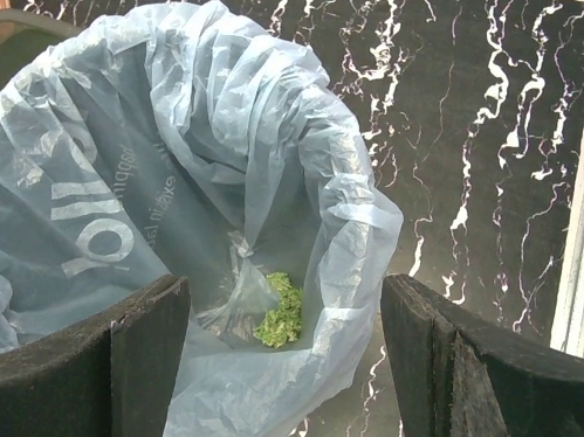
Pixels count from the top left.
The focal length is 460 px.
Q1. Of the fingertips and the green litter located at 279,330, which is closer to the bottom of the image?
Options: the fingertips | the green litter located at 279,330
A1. the green litter located at 279,330

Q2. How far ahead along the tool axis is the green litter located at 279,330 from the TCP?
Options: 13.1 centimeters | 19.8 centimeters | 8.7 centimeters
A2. 13.1 centimeters

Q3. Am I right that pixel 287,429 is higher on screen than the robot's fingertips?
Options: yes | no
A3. no

